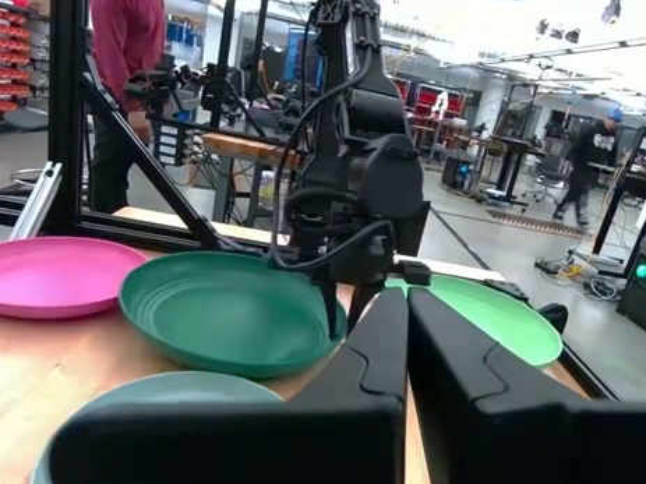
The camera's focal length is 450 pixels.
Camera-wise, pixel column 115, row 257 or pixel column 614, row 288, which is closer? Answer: pixel column 115, row 257
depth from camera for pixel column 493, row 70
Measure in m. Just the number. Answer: 5.27
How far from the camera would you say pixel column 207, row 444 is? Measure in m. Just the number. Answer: 0.04
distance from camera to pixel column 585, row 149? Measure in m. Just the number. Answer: 4.75
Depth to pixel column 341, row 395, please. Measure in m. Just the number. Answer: 0.06
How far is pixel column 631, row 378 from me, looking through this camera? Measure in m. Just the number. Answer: 2.42
